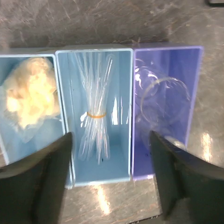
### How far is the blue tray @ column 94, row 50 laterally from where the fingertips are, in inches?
Left by 0.6 inches

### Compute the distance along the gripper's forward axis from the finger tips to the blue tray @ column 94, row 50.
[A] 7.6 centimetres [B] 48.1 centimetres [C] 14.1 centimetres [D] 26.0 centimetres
A

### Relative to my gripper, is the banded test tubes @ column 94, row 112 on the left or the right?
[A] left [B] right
A

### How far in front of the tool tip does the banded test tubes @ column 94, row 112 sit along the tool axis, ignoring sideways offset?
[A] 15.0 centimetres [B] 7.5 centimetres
B

